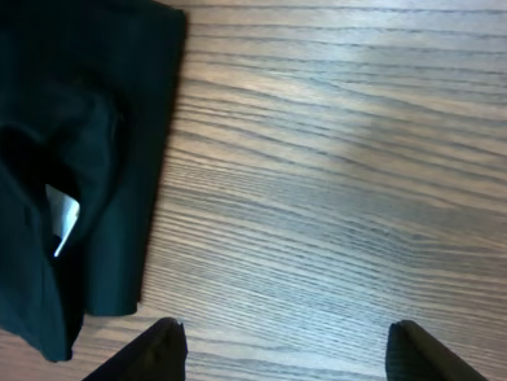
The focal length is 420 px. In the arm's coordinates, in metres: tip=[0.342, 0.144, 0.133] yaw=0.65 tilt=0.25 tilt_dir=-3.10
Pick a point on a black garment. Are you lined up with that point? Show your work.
Black garment: pixel (27, 53)
Spot straight below the gripper: (340, 180)
Error right in the image ≈ -0.174 m
Error up in the image ≈ 0.066 m
Image right, in the arm's axes = (cos(yaw), sin(yaw)) = (cos(0.65), sin(0.65)) = (0.796, 0.605)
Image up, in the arm's axes = (-sin(yaw), cos(yaw)) = (-0.605, 0.796)
Move = error right × image right + error up × image up = -0.174 × (0.796, 0.605) + 0.066 × (-0.605, 0.796) = (-0.178, -0.053) m
Target = tip + move = (0.342, 0.144) + (-0.178, -0.053) = (0.164, 0.091) m
Distance to move = √((-0.178)² + (-0.053)²) = 0.186 m
Lined up (within 0.02 m)? 0.186 ≥ 0.02, so no
